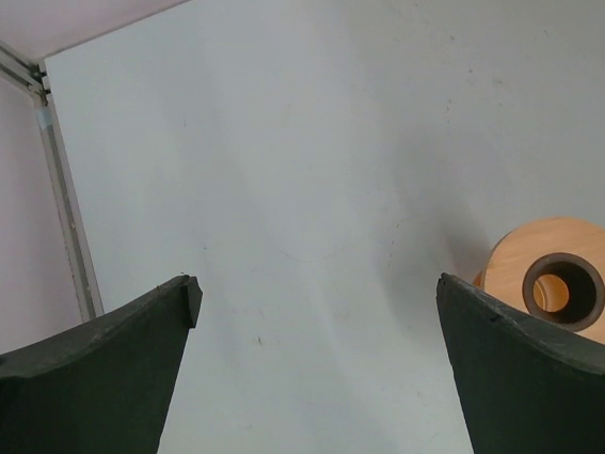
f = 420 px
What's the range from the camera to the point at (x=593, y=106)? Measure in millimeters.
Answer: 474 mm
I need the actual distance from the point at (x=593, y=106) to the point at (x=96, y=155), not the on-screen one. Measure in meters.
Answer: 0.621 m
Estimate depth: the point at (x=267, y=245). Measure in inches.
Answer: 19.6 in
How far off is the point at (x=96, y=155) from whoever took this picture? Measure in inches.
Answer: 22.0 in
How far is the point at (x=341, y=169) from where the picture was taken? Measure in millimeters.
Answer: 503 mm
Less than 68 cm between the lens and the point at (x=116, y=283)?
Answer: yes
